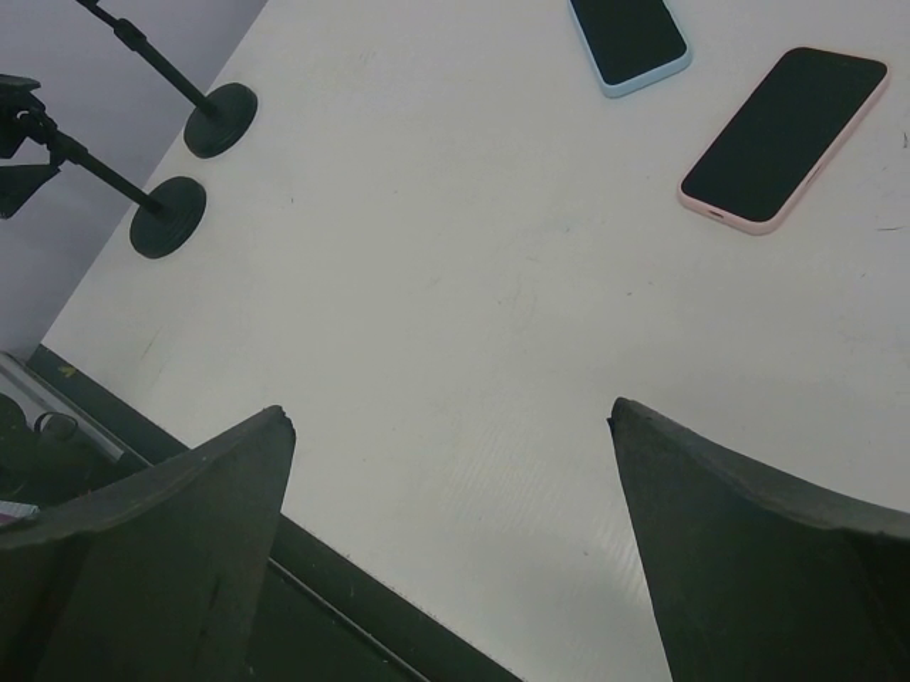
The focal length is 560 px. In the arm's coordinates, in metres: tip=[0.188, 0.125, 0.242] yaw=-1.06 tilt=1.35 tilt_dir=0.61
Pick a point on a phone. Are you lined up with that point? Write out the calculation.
Phone: at (754, 174)
Going straight down, the gripper lands at: (605, 524)
Offset right in the picture ≈ 0.129 m
Offset up in the picture ≈ 0.224 m
Picture right, in the arm's axes = (cos(yaw), sin(yaw)) = (cos(-1.06), sin(-1.06)) = (0.489, -0.872)
Picture up, in the arm's axes = (-sin(yaw), cos(yaw)) = (0.872, 0.489)
Move = offset right * picture right + offset up * picture up = 0.129 * (0.489, -0.872) + 0.224 * (0.872, 0.489) = (0.258, -0.003) m
Goal = tip + move = (0.188, 0.125) + (0.258, -0.003) = (0.446, 0.122) m
Length of the move = sqrt(0.258^2 + (-0.003)^2) = 0.258 m
Lined up (within 0.02 m)? 0.258 >= 0.02, so no
